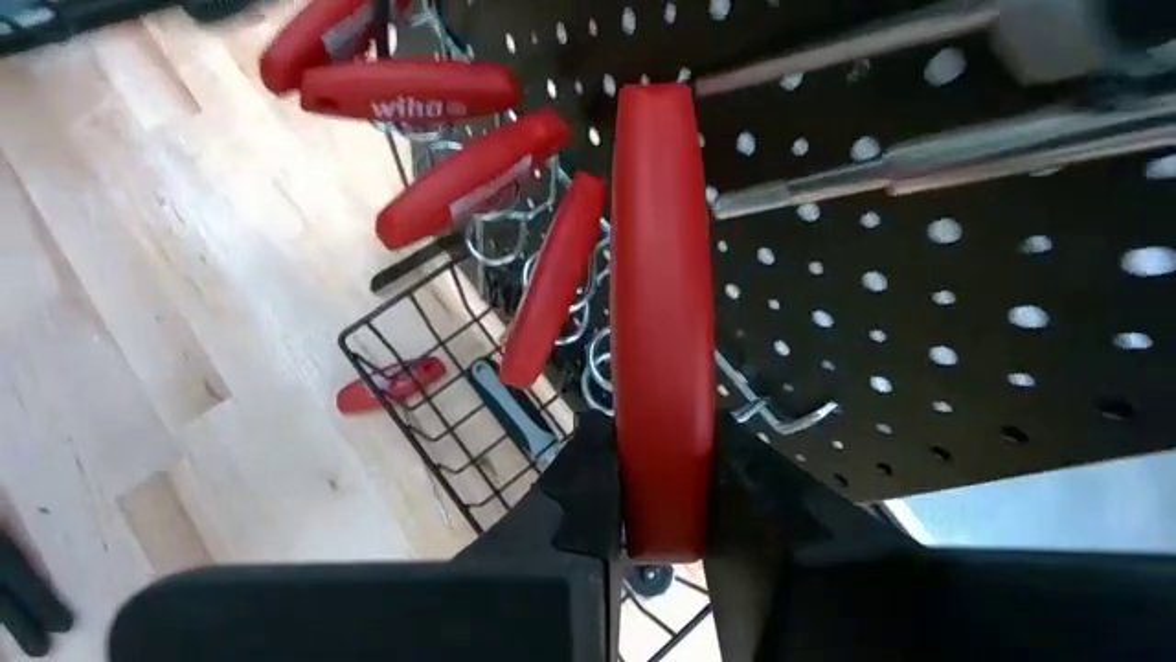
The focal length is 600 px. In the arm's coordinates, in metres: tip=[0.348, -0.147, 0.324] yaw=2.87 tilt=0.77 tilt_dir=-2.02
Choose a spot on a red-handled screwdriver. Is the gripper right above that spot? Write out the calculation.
Red-handled screwdriver: pixel (660, 276)
Going straight down, the gripper lands at: (656, 434)
Offset right in the picture ≈ -0.007 m
Offset up in the picture ≈ 0.017 m
Picture right, in the arm's axes = (cos(yaw), sin(yaw)) = (cos(2.87), sin(2.87)) = (-0.963, 0.268)
Picture up, in the arm's axes = (-sin(yaw), cos(yaw)) = (-0.268, -0.963)
Move = offset right × picture right + offset up × picture up = -0.007 × (-0.963, 0.268) + 0.017 × (-0.268, -0.963) = (0.002, -0.018) m
Goal = tip + move = (0.348, -0.147) + (0.002, -0.018) = (0.350, -0.165) m
Length of the move = √(0.002² + (-0.018)²) = 0.018 m
Lined up (within 0.02 m)? 0.018 < 0.02, so yes
